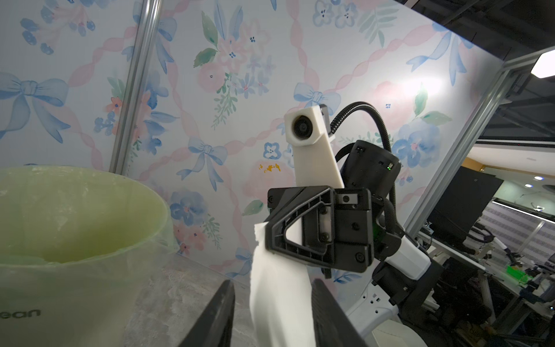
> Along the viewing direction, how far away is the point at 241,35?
589 mm
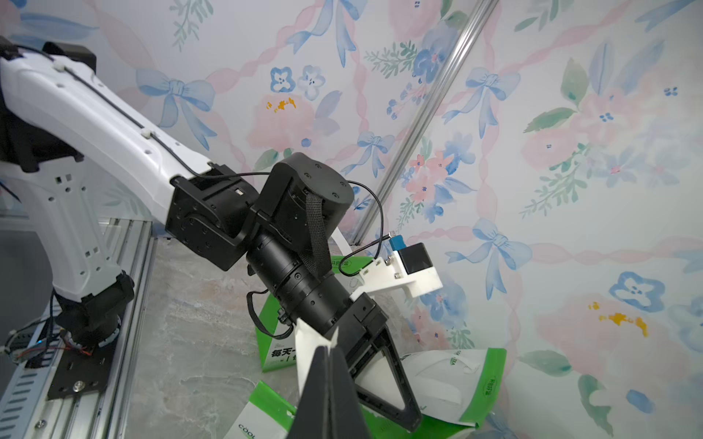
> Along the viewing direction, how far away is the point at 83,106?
214 mm
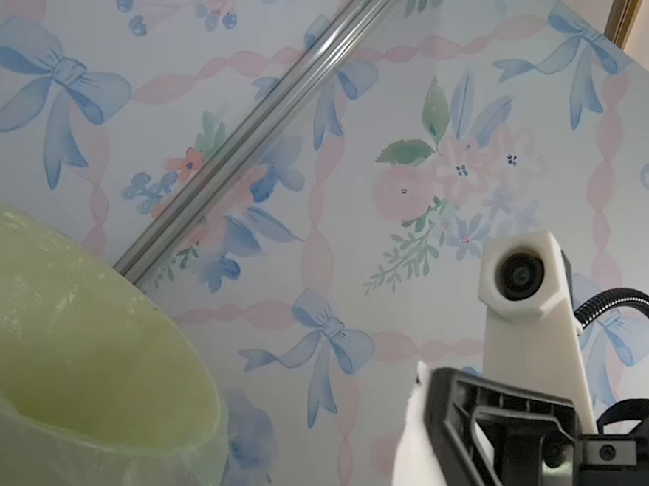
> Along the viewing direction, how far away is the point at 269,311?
792 mm
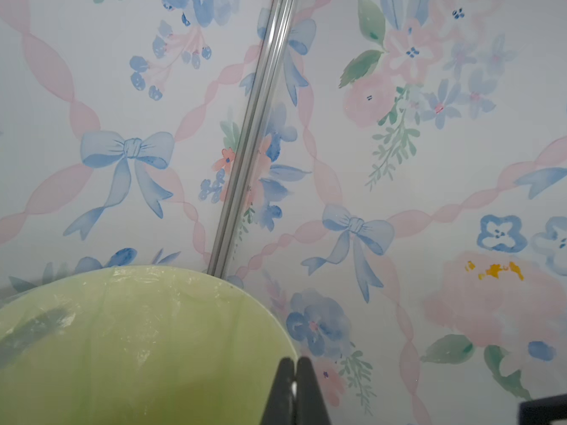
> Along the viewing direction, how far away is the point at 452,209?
448 mm
